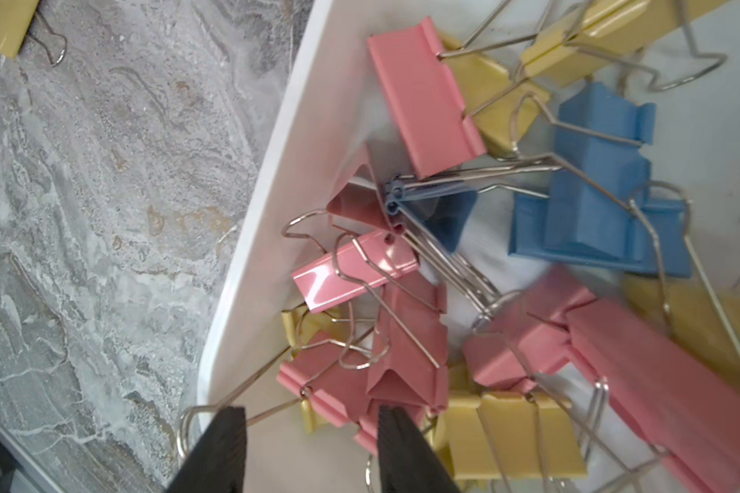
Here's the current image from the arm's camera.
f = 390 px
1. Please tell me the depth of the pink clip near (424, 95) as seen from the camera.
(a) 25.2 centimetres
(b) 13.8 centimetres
(b) 13.8 centimetres
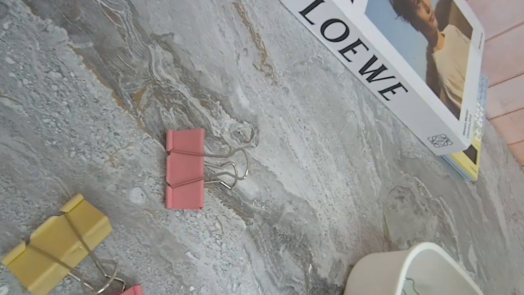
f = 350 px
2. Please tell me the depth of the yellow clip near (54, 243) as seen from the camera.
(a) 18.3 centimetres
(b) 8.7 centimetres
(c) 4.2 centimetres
(a) 18.3 centimetres
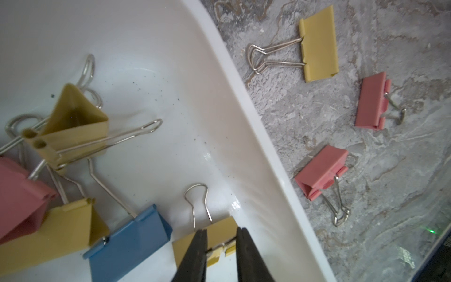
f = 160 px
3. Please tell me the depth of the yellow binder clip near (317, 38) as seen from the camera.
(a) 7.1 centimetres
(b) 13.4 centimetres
(b) 13.4 centimetres
